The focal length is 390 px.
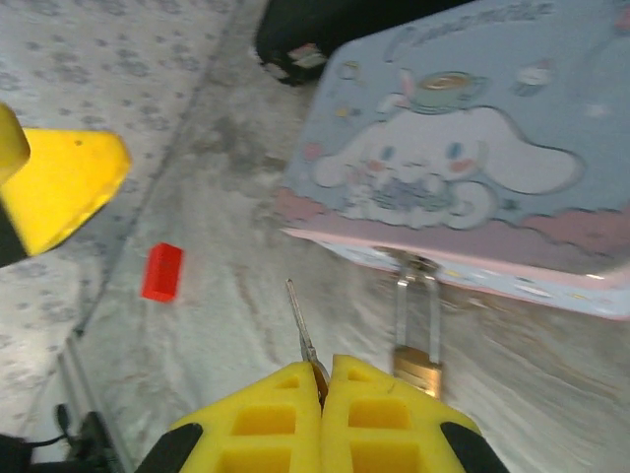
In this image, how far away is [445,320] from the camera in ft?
0.71

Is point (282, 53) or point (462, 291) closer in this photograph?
point (462, 291)

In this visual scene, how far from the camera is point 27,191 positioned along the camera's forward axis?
159 millimetres

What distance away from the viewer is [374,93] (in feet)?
0.69

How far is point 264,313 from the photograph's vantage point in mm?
323

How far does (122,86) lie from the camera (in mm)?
597

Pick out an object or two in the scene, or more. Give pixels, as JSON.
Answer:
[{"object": "thin silvery key", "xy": [304, 335]}]

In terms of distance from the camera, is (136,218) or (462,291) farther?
(136,218)

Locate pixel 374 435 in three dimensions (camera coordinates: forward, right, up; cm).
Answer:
(6.0, 0.9, -3.1)

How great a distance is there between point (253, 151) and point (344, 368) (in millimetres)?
379

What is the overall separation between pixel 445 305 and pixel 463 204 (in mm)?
89

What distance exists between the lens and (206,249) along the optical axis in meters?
0.42

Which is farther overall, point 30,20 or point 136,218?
point 136,218

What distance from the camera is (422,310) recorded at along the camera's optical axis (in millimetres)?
229

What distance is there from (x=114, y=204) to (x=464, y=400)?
610 millimetres

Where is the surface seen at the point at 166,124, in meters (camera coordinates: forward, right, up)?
(0.652, -0.255, 0.191)

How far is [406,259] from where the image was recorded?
183mm

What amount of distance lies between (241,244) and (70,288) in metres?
0.40
